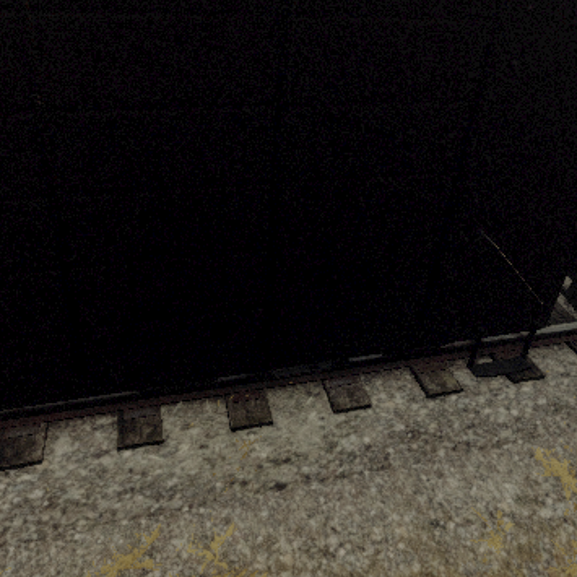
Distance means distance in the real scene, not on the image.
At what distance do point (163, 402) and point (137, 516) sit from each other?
1.01 m

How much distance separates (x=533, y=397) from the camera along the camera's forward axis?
588 centimetres

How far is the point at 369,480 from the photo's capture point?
513 centimetres

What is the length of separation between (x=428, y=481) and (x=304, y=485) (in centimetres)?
115

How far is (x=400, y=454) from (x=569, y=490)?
154 centimetres

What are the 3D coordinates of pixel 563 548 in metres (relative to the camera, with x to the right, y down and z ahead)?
(2.27, 2.10, 4.80)

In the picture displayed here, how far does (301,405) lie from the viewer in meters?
5.52

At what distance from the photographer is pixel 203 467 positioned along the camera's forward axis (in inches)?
195

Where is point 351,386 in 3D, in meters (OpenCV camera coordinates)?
(0.65, 0.97, 5.70)

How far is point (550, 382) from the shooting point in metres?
6.04

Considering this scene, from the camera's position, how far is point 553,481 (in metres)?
5.28

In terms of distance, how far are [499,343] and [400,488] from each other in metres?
2.20

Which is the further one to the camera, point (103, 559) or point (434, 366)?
point (434, 366)

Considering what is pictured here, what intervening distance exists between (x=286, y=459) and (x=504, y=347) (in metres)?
2.94

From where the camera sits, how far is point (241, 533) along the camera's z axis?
4663 millimetres

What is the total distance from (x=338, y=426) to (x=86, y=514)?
234 centimetres

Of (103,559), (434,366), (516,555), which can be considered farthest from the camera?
(434,366)

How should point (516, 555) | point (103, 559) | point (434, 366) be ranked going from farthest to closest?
point (434, 366) → point (516, 555) → point (103, 559)

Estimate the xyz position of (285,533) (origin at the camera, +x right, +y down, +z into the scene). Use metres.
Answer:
(-0.04, 1.97, 4.69)

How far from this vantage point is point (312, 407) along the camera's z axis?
553cm

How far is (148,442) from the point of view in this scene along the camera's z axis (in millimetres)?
5003
